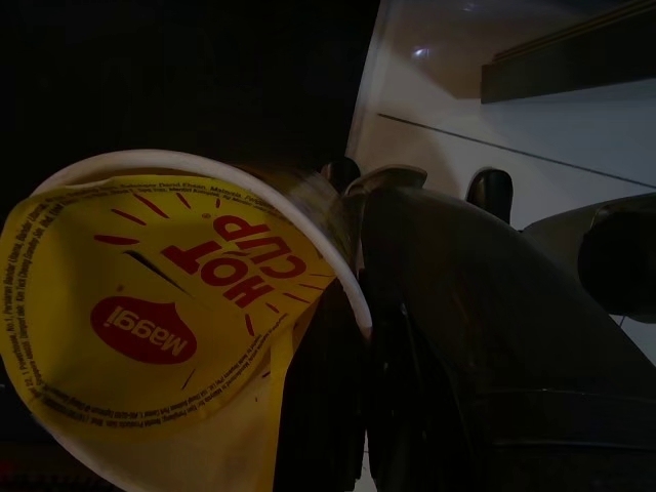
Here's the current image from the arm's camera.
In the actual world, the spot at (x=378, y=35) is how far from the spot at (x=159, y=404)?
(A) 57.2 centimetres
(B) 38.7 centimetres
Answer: (A) 57.2 centimetres
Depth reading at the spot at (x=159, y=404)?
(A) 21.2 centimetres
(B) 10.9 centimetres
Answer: (B) 10.9 centimetres
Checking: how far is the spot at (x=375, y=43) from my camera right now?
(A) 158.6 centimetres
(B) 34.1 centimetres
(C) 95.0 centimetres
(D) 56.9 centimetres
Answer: (D) 56.9 centimetres
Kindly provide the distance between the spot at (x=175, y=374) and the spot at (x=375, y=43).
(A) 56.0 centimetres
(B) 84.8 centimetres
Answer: (A) 56.0 centimetres
